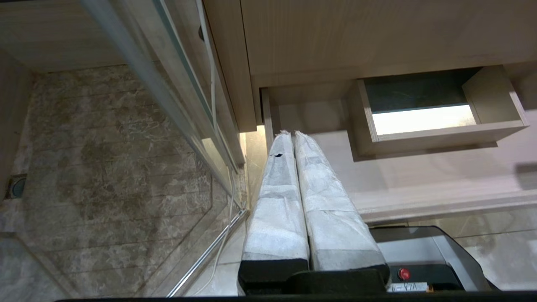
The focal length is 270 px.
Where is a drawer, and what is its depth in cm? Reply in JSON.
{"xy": [442, 110], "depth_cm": 84.3}
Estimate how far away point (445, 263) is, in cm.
70.1
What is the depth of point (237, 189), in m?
0.98
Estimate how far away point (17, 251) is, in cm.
94.2
